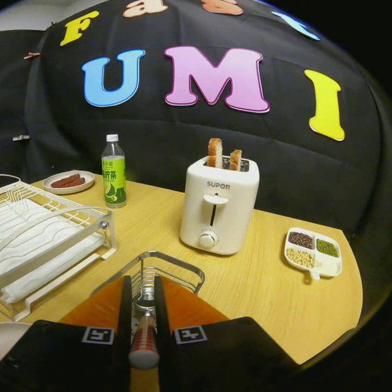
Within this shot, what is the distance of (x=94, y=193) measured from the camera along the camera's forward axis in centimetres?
52.9

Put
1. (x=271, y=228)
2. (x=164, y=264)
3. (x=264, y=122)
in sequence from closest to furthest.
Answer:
(x=164, y=264), (x=271, y=228), (x=264, y=122)

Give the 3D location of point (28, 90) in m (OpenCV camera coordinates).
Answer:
(-0.876, -0.746, 0.580)

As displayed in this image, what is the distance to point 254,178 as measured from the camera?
28.4cm

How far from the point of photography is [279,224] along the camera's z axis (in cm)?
48.6

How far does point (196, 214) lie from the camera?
0.310 m

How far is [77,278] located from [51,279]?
0.043m

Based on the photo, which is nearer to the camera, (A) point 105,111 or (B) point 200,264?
(B) point 200,264

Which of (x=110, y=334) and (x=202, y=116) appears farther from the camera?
(x=202, y=116)

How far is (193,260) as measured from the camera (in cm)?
31.2

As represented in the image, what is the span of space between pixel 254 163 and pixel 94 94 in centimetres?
70.0

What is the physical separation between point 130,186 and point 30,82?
1.001 meters

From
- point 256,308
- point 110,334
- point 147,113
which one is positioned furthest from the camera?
point 147,113

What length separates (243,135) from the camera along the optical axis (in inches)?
22.28

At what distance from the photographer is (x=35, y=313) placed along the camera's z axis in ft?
0.419

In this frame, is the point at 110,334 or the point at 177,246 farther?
the point at 177,246

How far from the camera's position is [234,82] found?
1.627 feet

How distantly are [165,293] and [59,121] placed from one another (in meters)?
0.998

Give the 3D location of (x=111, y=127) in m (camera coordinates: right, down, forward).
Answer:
(-0.315, -0.323, 0.649)

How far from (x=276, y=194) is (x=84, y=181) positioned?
673 mm

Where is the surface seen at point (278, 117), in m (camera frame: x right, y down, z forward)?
(0.280, -0.279, 0.515)

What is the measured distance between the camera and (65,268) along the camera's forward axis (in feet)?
0.688

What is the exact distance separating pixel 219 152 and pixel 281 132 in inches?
12.60
